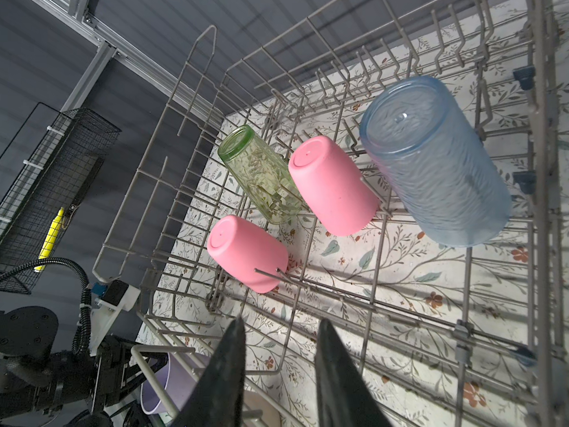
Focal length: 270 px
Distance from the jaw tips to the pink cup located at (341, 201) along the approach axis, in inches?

8.0 in along the approach axis.

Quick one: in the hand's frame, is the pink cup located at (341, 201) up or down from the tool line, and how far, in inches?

Go 3.1 in down.

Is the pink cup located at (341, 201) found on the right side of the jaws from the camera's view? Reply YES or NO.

YES

